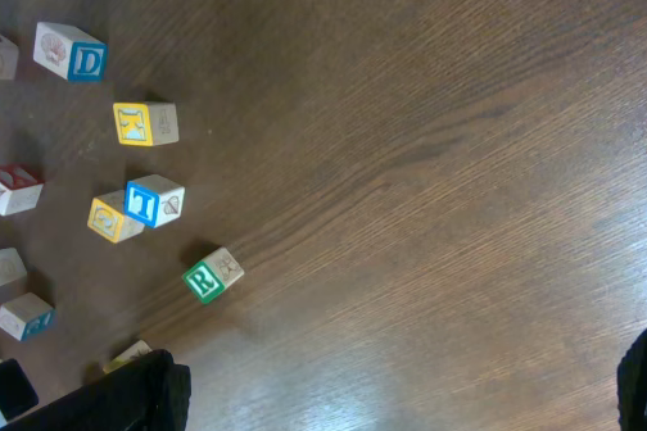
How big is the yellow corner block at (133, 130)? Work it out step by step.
True size: about 3.1 cm
Edge pixels: (130, 103), (136, 145)
Apparent size = sqrt((136 - 130)^2 + (145 - 103)^2) = 42 px
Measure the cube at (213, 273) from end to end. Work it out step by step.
True size: about 4.2 cm
Edge pixels: (192, 291), (233, 258)
Apparent size = sqrt((233 - 192)^2 + (291 - 258)^2) = 53 px
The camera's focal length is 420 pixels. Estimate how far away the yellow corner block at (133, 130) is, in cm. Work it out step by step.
Depth = focal length * true size / apparent size = 420 * 3.1 / 42 = 31.0 cm
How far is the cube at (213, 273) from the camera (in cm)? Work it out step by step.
Depth = focal length * true size / apparent size = 420 * 4.2 / 53 = 33.3 cm
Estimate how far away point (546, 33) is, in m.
0.26
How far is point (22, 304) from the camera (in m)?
0.42
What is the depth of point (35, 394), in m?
0.33
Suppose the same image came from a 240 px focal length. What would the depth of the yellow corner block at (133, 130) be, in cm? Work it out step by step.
Depth = focal length * true size / apparent size = 240 * 3.1 / 42 = 17.7 cm
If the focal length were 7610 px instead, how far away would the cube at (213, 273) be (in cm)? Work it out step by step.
Depth = focal length * true size / apparent size = 7610 * 4.2 / 53 = 603.1 cm
